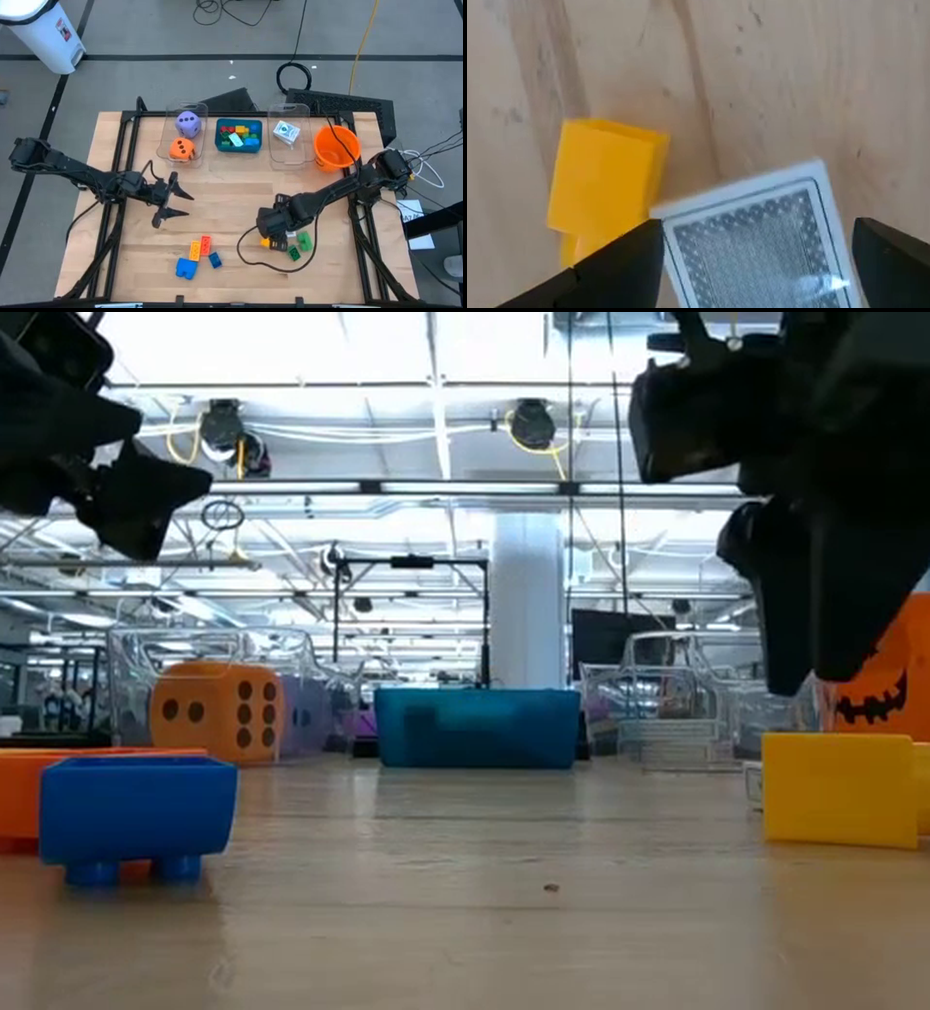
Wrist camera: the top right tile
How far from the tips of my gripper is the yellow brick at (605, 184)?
The yellow brick at (605, 184) lies roughly 2.1 inches from the fingertips.

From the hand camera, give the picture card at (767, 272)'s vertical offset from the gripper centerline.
Looking through the wrist camera, the vertical separation between the gripper's forward line and the picture card at (767, 272) is 1.2 inches down.

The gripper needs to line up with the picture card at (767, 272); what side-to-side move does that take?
Taken left-right from the claw, the picture card at (767, 272) is located 0.3 inches to the right.

